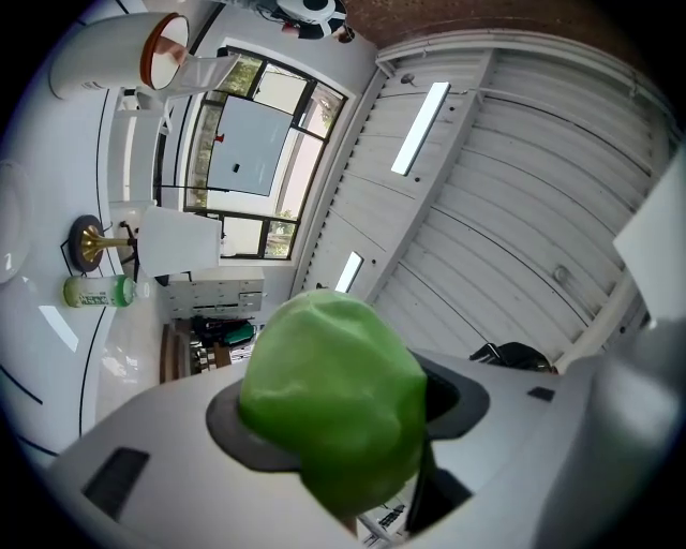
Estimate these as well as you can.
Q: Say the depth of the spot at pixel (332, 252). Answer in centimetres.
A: roughly 295.3 cm
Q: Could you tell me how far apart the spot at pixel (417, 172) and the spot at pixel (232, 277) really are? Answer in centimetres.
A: roughly 325.1 cm
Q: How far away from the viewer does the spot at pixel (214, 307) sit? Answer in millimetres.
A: roughly 2577 mm
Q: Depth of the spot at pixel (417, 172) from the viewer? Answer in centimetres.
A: roughly 163.3 cm
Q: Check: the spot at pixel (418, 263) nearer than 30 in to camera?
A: no
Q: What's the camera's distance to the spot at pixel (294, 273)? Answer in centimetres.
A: roughly 376.4 cm
